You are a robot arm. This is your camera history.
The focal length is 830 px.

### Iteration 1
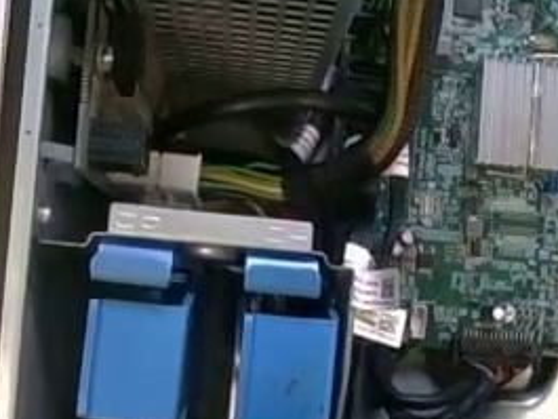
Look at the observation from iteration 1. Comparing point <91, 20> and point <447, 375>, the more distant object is point <447, 375>.

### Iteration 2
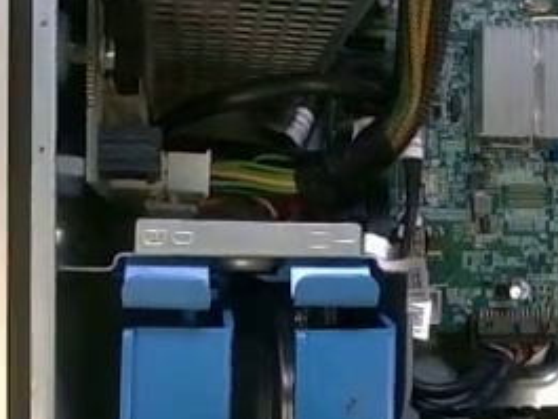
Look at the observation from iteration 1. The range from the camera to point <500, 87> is 12 inches.

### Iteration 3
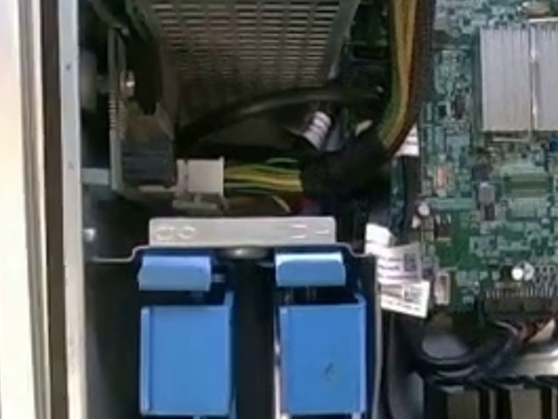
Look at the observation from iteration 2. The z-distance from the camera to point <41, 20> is 6 inches.
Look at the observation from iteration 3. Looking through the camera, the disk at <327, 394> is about 8 inches away.
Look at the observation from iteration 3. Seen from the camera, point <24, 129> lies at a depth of 14 inches.
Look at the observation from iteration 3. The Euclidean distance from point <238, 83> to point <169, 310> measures 4 inches.
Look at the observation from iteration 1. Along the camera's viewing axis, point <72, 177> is 8 inches out.
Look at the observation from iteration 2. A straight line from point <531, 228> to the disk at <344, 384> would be 7 inches long.
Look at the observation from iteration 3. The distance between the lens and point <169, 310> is 8 inches.
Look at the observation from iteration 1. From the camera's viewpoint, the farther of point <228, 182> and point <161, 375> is point <228, 182>.
